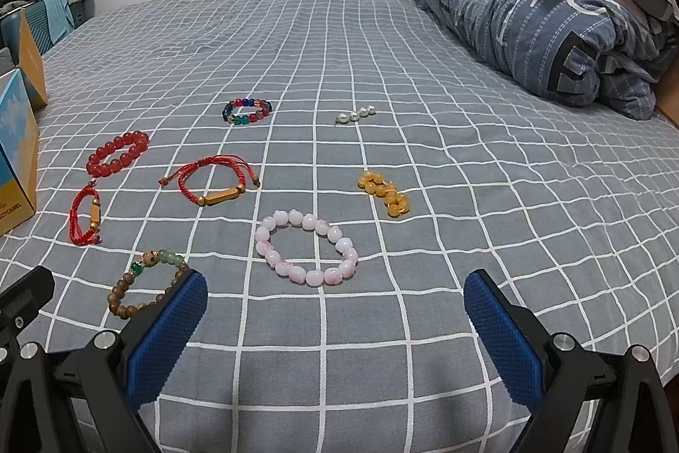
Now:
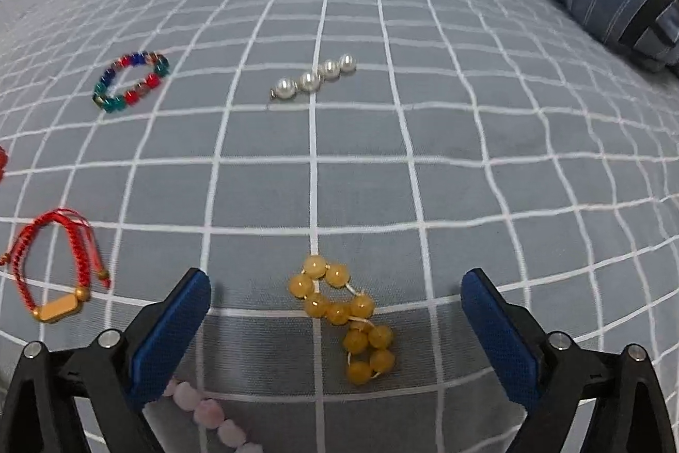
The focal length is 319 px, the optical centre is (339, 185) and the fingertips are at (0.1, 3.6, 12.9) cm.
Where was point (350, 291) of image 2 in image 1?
[385, 184]
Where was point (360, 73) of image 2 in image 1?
[378, 114]
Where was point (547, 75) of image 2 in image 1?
[483, 112]
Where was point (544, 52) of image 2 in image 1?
[483, 101]
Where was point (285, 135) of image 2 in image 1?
[346, 135]
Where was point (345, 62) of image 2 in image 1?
[370, 108]
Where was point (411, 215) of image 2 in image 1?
[409, 162]
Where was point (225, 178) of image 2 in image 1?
[320, 148]
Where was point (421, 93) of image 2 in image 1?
[410, 121]
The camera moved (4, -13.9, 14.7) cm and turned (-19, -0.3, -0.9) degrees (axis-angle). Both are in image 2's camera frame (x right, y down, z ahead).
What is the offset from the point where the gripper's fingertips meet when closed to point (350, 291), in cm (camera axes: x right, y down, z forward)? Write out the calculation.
Match in image 1: (385, 184)
Lens distortion: small
With the camera's turn undone = (385, 184) rotated by (19, 0.3, 0.9) degrees = (390, 75)
Parallax in y = 75 - 291 = -216 px
Pixels from centre = 75 - 185 = -110 px
Depth = (focal length · move down - pixels from centre · move ahead) / parallax = (319 · (-13.9) - (-110) · 14.7) / (-216) = (-4434.1 - (-1617)) / (-216) = -2817.1 / (-216) = 13.0 cm
Right of the camera ≈ 0.5 cm
Down from the camera ≈ 4.5 cm
Offset = (right, down, depth) - fingertips = (0.5, 4.5, 13.0) - (0.1, 3.6, 12.9) = (0.4, 0.9, 0.1) cm
Between the fingers? yes
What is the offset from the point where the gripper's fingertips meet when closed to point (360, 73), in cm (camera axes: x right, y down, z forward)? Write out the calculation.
Match in image 1: (378, 114)
Lens distortion: small
With the camera's turn undone = (378, 114) rotated by (19, 0.3, 0.9) degrees = (388, -10)
Parallax in y = -10 - 73 = -83 px
Pixels from centre = -10 - 185 = -195 px
Depth = (focal length · move down - pixels from centre · move ahead) / parallax = (319 · (-13.9) - (-195) · 14.7) / (-83) = (-4434.1 - (-2866.5)) / (-83) = -1567.6 / (-83) = 18.9 cm
Right of the camera ≈ 1.3 cm
Down from the camera ≈ -6.9 cm
Offset = (right, down, depth) - fingertips = (1.3, -6.9, 18.9) - (0.1, 3.6, 12.9) = (1.2, -10.5, 6.0) cm
Between the fingers? no
